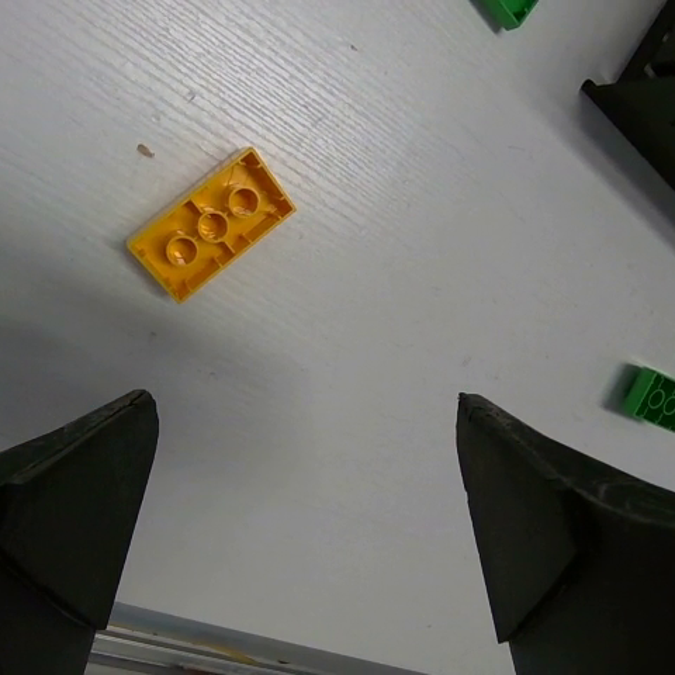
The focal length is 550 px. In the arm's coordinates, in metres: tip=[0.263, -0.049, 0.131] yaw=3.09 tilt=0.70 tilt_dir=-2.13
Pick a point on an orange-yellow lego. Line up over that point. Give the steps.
Orange-yellow lego: pixel (201, 235)
Spot straight below the gripper: (217, 309)
Error right in the picture ~ -0.009 m
Error up in the picture ~ 0.037 m
Picture right, in the arm's axes = (cos(yaw), sin(yaw)) = (cos(3.09), sin(3.09)) = (-0.999, 0.052)
Picture up, in the arm's axes = (-sin(yaw), cos(yaw)) = (-0.052, -0.999)
Move = error right * picture right + error up * picture up = -0.009 * (-0.999, 0.052) + 0.037 * (-0.052, -0.999) = (0.007, -0.037) m
New position = tip + move = (0.263, -0.049) + (0.007, -0.037) = (0.270, -0.086) m
Distance to move = sqrt(0.007**2 + (-0.037)**2) = 0.038 m
Lined up to begin with (within 0.02 m)? 0.038 >= 0.02, so no
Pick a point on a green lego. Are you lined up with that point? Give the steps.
Green lego: pixel (658, 400)
Spot straight below the gripper: (217, 309)
Error right in the picture ~ 0.273 m
Error up in the picture ~ -0.078 m
Picture right, in the arm's axes = (cos(yaw), sin(yaw)) = (cos(3.09), sin(3.09)) = (-0.999, 0.052)
Picture up, in the arm's axes = (-sin(yaw), cos(yaw)) = (-0.052, -0.999)
Move = error right * picture right + error up * picture up = 0.273 * (-0.999, 0.052) + (-0.078) * (-0.052, -0.999) = (-0.269, 0.092) m
New position = tip + move = (0.263, -0.049) + (-0.269, 0.092) = (-0.006, 0.043) m
Distance to move = sqrt((-0.269)**2 + 0.092**2) = 0.284 m
Lined up (within 0.02 m)? 0.284 >= 0.02, so no
